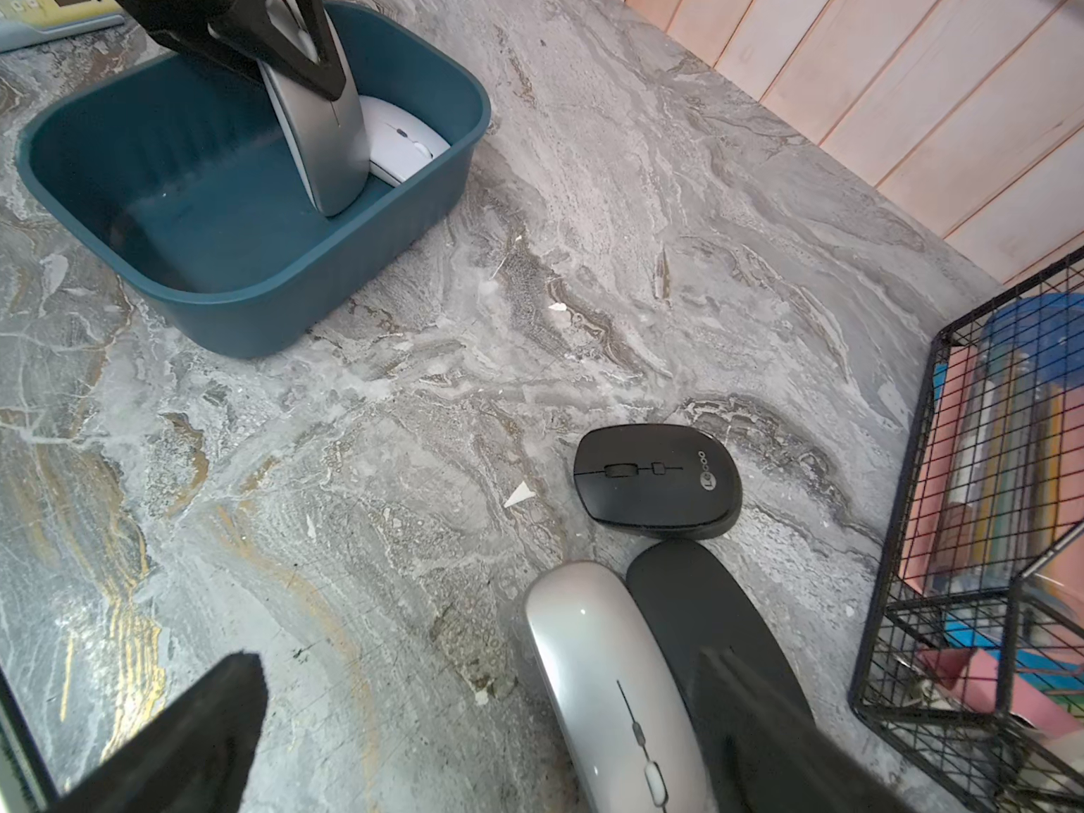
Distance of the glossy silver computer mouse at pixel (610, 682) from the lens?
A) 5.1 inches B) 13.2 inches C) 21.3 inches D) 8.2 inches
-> D
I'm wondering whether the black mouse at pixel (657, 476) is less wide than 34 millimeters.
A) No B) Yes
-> A
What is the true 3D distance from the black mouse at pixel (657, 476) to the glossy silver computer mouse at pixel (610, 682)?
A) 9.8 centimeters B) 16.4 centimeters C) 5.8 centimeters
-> A
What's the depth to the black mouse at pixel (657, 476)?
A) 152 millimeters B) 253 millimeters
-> B
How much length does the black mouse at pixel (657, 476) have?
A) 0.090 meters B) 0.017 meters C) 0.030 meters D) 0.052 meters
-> A
